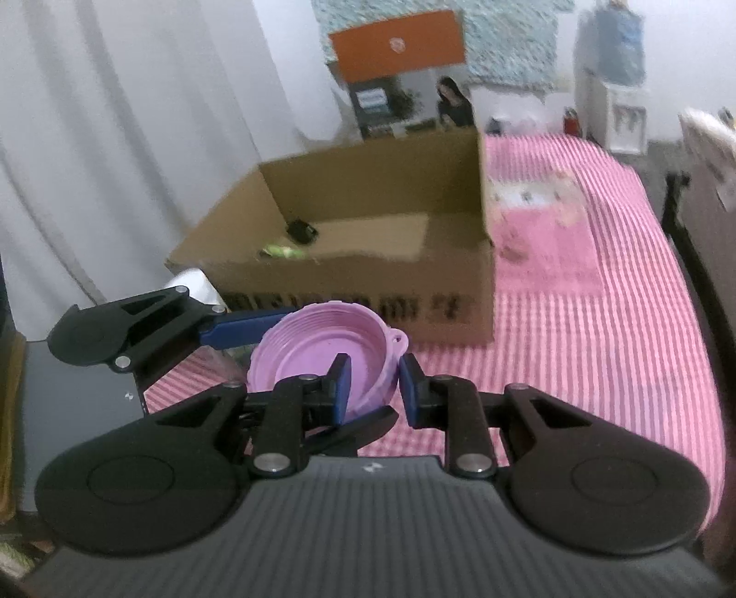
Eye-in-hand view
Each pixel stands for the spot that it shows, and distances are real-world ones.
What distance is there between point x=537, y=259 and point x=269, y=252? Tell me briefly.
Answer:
I'd say 34.4 cm.
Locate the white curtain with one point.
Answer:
x=115, y=161
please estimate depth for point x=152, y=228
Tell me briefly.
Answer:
114.6 cm.
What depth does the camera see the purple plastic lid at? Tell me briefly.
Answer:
I'd estimate 18.0 cm.
